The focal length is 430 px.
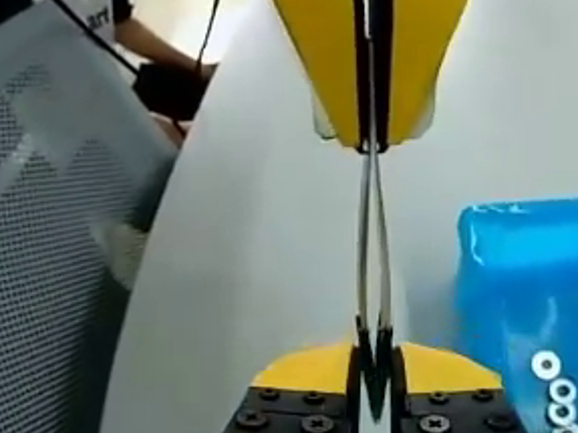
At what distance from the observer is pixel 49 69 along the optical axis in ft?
0.792

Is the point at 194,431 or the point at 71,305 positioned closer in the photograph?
the point at 194,431

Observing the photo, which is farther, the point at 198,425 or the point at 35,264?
the point at 35,264

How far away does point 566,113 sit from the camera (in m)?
0.319

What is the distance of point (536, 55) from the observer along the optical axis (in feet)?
1.295

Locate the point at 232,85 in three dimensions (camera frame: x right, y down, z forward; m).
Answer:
(-0.057, -0.123, 0.394)

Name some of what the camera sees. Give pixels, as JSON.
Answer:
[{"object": "thin metal tweezers", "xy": [371, 236]}]

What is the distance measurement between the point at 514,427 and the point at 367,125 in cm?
7.2

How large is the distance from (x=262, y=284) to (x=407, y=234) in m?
0.094

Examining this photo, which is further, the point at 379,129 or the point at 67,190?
the point at 67,190

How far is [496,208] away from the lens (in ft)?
0.633

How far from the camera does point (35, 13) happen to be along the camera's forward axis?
0.228 metres

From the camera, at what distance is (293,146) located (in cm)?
32.6

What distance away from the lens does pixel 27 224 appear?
8.79 inches

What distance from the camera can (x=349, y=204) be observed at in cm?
27.9

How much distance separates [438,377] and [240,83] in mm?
357

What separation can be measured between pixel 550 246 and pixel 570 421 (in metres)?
0.101

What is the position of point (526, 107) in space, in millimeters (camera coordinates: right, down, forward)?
(212, -95, 330)
